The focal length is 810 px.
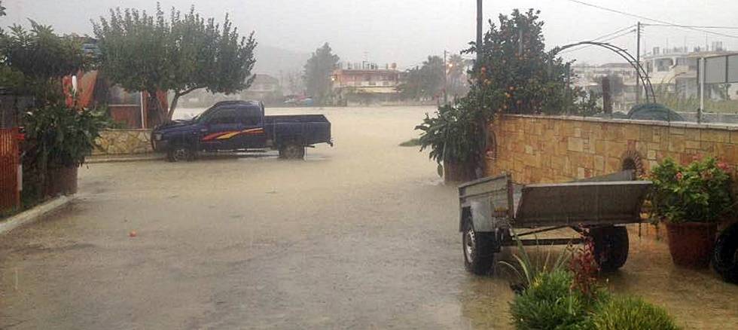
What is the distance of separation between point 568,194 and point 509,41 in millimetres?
11006

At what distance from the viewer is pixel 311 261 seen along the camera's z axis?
9.91 metres

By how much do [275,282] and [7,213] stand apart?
729 cm

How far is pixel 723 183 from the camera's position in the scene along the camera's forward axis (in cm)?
850

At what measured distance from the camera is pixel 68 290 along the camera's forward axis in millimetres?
8438

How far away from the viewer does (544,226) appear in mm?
8273

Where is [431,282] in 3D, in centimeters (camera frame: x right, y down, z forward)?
(66, 125, 859)

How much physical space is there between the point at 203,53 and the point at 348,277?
2450 centimetres

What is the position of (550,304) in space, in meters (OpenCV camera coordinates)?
(1.41, 1.08, 6.25)

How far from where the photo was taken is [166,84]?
30.5m

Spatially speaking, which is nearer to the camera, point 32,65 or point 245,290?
point 245,290

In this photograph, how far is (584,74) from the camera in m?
62.8

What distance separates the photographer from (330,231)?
12367 mm

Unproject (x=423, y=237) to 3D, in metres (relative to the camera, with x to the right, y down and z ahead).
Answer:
(0.79, 1.05, 11.66)

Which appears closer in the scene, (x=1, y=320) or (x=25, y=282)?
(x=1, y=320)

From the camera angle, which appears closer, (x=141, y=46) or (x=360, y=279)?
(x=360, y=279)

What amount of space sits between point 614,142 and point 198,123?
19182mm

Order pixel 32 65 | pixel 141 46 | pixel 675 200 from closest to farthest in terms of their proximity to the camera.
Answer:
pixel 675 200 < pixel 32 65 < pixel 141 46

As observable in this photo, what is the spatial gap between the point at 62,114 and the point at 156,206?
2.67 m

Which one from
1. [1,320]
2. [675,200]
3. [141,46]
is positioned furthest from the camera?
[141,46]

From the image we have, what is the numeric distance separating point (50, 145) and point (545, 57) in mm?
10809

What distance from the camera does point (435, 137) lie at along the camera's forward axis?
1931 cm

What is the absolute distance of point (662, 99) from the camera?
24797mm
